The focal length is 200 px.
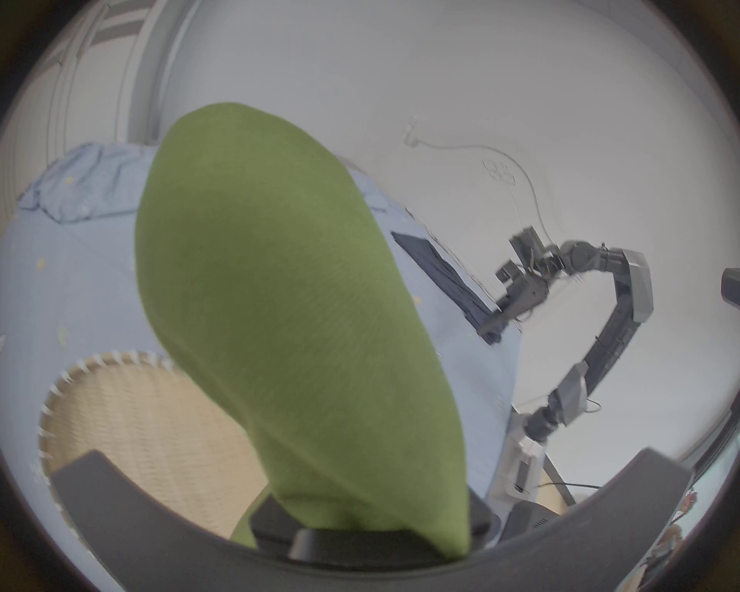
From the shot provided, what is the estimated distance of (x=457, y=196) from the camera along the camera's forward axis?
1048 millimetres

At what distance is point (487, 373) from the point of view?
1.776 ft

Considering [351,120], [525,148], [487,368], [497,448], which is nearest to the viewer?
[497,448]

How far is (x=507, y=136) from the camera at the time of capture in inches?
29.69

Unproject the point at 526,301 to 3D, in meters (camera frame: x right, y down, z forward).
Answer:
(0.244, 0.009, 0.260)

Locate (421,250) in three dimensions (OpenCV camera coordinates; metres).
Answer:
(0.242, -0.209, 0.891)

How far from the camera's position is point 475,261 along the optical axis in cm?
107.2

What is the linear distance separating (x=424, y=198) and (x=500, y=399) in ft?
3.872

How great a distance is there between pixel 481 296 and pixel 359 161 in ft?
4.702

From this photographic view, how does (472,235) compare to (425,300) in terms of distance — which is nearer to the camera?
(425,300)

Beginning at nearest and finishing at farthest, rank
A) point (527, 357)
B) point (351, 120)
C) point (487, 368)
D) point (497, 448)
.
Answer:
point (497, 448) < point (487, 368) < point (527, 357) < point (351, 120)

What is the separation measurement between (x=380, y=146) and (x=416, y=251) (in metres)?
1.070

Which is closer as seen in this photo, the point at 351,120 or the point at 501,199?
the point at 501,199

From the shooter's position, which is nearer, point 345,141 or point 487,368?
point 487,368

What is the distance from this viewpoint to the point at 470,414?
15.67 inches

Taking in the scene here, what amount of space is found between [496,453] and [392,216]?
1096mm

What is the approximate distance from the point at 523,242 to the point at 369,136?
5.396ft

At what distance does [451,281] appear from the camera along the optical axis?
0.849 m

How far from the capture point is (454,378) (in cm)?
45.5

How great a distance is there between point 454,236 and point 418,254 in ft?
1.501

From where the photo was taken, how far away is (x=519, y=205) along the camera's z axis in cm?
83.3

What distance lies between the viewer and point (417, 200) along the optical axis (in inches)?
48.62

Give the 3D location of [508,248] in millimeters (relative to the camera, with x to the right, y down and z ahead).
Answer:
(754, -253, 925)
